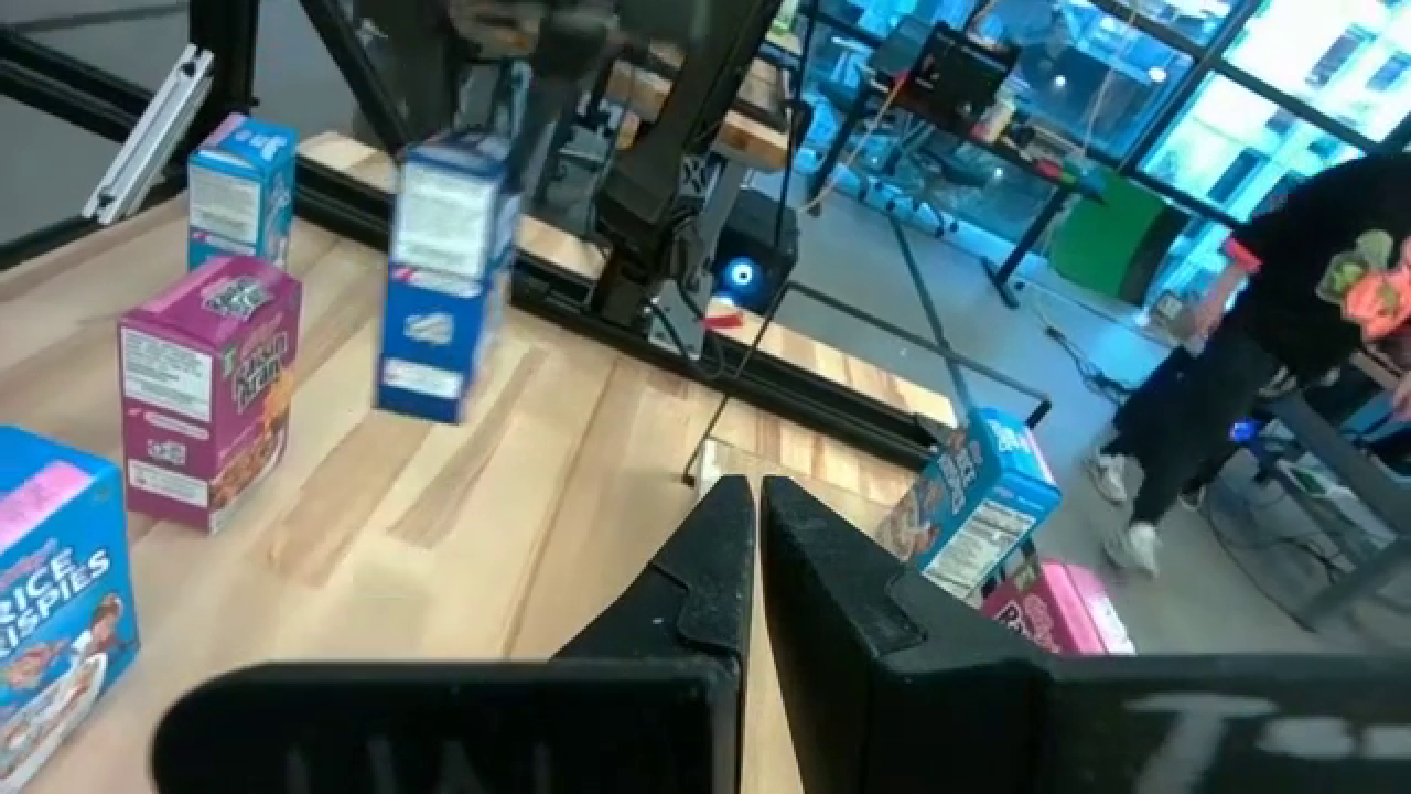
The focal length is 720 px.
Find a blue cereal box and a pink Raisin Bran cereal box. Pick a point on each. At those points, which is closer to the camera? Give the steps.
Blue cereal box: pixel (248, 153), depth ≈ 43.2 cm
Pink Raisin Bran cereal box: pixel (208, 340), depth ≈ 30.6 cm
Comparison: 30.6 < 43.2
Answer: pink Raisin Bran cereal box
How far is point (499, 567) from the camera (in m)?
0.425
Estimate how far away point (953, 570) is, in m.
0.449
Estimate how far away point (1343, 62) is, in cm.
353.9
